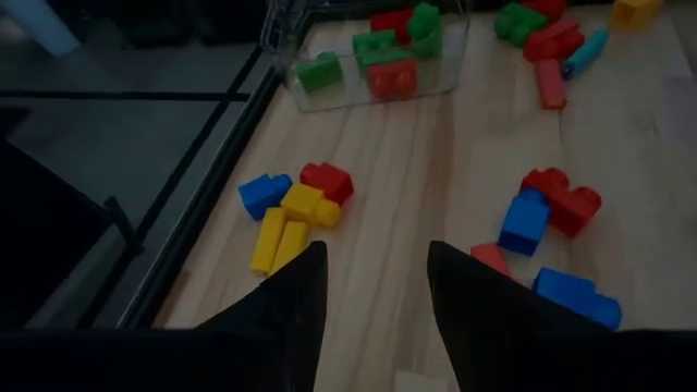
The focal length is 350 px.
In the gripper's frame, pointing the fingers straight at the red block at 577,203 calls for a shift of 18.8 cm to the right and 5.2 cm down.
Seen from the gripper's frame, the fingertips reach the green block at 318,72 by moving 5.8 cm to the left, 5.4 cm up and 43.5 cm forward.
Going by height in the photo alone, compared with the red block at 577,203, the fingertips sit lower.
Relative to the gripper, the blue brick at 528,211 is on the right.
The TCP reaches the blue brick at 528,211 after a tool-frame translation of 14.7 cm to the right, 6.1 cm down and 19.3 cm forward.
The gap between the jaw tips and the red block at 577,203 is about 27.3 cm.
